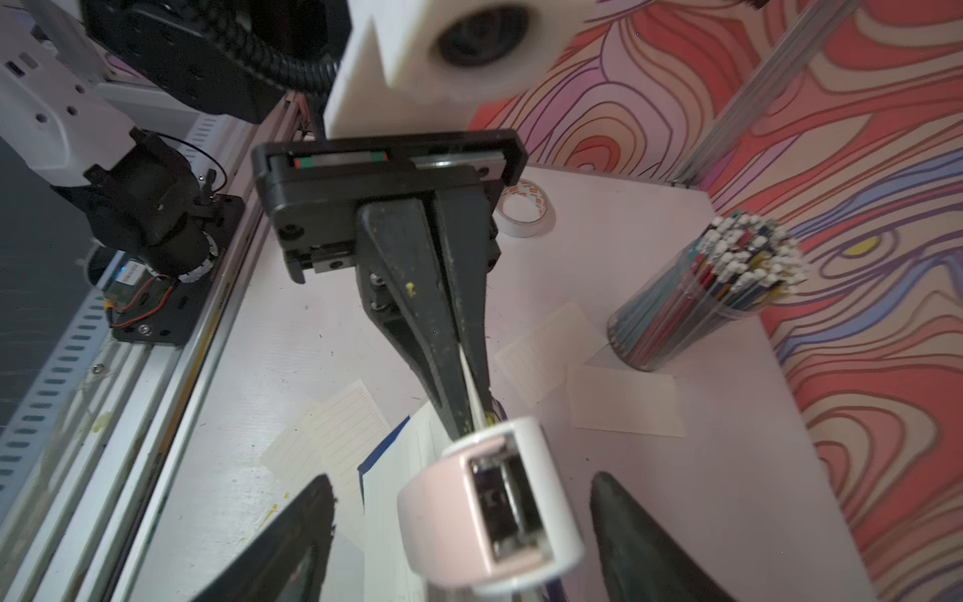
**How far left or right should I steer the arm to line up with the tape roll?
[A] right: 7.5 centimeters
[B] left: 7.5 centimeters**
[A]

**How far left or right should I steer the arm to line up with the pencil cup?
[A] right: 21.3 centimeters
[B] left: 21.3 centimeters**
[A]

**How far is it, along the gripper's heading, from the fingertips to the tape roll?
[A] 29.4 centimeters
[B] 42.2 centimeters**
[B]

